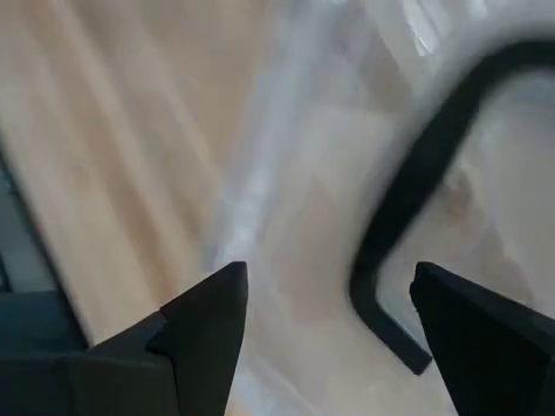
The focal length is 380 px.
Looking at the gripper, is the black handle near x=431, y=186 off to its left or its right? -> Horizontally, the black handle near x=431, y=186 is offset from the gripper to the right.
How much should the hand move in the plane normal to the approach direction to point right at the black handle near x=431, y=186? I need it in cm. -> The alignment correction needed for the black handle near x=431, y=186 in the gripper frame is 3.2 cm to the right and 2.1 cm up.
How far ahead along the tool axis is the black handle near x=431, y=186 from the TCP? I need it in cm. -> Measured along the approach axis, the fingertips are short of the black handle near x=431, y=186 by 2.0 cm.
